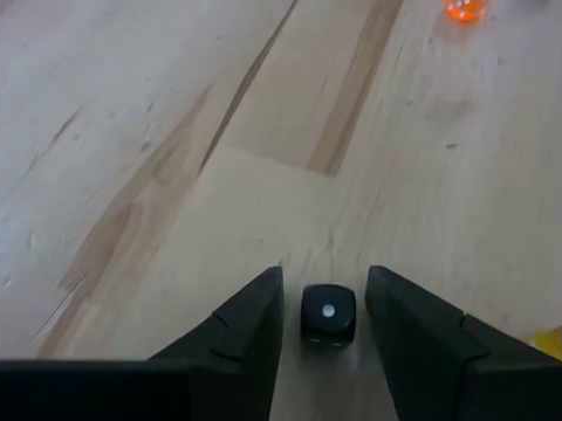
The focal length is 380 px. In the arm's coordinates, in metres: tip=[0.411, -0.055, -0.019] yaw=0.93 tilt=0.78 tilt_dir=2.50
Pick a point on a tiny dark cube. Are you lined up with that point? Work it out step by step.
Tiny dark cube: at (329, 302)
Spot straight below the gripper: (329, 282)
Error right in the picture ≈ -0.001 m
Error up in the picture ≈ -0.008 m
Picture right, in the arm's axes = (cos(yaw), sin(yaw)) = (cos(0.93), sin(0.93)) = (0.598, 0.802)
Picture up, in the arm's axes = (-sin(yaw), cos(yaw)) = (-0.802, 0.598)
Move = error right × picture right + error up × picture up = -0.001 × (0.598, 0.802) + (-0.008) × (-0.802, 0.598) = (0.006, -0.006) m
New position = tip + move = (0.411, -0.055) + (0.006, -0.006) = (0.417, -0.061) m
Distance to move = √(0.006² + (-0.006)²) = 0.008 m
Lined up (within 0.02 m)? 0.008 < 0.02, so yes
